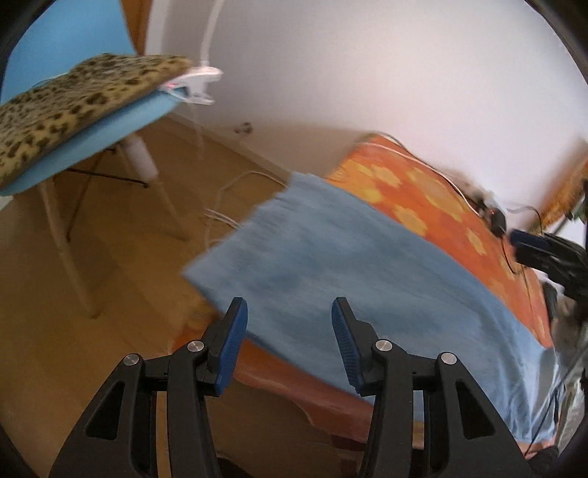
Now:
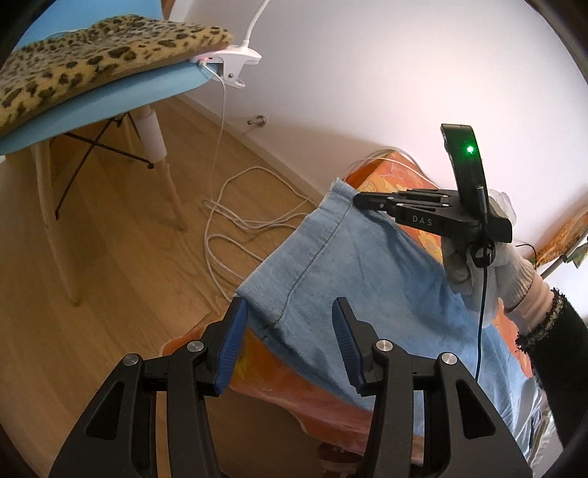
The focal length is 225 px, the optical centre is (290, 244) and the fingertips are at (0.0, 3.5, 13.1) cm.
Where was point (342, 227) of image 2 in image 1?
[298, 214]
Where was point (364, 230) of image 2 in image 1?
[324, 214]
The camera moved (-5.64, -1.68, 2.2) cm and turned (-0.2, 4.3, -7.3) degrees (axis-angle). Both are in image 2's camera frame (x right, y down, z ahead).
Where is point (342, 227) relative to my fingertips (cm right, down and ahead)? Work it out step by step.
Same point in image 1: (298, 214)
Lens distortion: small
Corrected for the turn = (298, 214) rotated by (0.2, -4.3, 7.3) degrees = (285, 213)
Disparity in x = 285 - 342 = -57 px
Pixels from centre = 285 - 290 = -5 px
Depth = (focal length × move right - pixels from centre × move ahead) / disparity = (225 × (-5.64) - (-5) × 2.2) / (-57) = (-1269 - (-11)) / (-57) = -1258 / (-57) = 22.1 cm
Right of the camera = (x - centre x) × depth / focal length = (342 - 290) × 22.1 / 225 = 5.1 cm
Down from the camera = (y - centre y) × depth / focal length = (227 - 244) × 22.1 / 225 = -1.7 cm
From the fingertips = (right, down, depth) - fingertips = (5.1, -1.7, 22.1) - (0.0, 3.5, 13.1) = (5.1, -5.2, 9.0) cm
Is that point where the fingertips would close? no
